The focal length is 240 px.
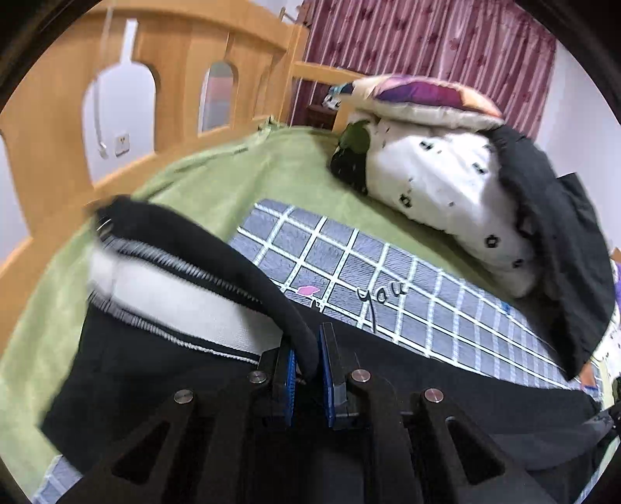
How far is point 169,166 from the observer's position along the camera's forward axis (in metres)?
0.338

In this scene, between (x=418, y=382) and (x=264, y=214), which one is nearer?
(x=418, y=382)

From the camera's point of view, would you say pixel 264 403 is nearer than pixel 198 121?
Yes

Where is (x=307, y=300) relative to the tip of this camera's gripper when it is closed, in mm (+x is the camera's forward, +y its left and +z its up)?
(108, -2, 3)

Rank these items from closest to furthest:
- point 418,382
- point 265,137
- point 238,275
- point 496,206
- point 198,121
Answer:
point 238,275 < point 418,382 < point 496,206 < point 198,121 < point 265,137

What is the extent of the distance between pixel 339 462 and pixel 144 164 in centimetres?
43.2

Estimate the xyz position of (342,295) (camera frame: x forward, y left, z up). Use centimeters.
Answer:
(25.5, -3.9, -2.9)

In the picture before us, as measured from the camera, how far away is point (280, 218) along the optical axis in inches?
11.31

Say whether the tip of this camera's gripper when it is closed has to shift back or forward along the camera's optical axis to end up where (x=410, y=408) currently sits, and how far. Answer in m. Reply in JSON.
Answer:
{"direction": "back", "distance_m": 0.069}

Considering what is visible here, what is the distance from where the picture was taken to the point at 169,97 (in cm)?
27.1

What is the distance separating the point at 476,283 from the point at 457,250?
78mm

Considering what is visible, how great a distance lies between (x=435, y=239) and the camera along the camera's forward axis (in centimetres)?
38.9

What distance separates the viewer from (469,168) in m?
0.300

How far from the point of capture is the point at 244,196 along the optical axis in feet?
1.078

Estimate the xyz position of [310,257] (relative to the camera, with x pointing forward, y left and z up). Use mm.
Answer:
(274, -5, 13)

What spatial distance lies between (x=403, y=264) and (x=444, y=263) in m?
0.126

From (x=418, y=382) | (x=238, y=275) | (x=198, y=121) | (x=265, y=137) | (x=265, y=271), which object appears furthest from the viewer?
(x=265, y=137)

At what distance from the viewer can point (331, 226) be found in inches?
11.48

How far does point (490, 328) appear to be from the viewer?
25.7cm

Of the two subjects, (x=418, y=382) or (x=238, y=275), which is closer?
(x=238, y=275)

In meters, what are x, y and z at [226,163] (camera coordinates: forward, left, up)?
(0.424, 0.159, 0.210)

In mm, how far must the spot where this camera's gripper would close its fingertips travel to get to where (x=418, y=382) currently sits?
95

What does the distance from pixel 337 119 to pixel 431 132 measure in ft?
1.351

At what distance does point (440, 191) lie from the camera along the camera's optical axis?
12.74 inches

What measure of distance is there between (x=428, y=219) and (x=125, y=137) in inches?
19.99

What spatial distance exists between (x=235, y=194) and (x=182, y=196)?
82 mm

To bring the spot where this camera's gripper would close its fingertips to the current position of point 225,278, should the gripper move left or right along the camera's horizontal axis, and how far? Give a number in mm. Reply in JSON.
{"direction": "left", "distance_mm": 43}
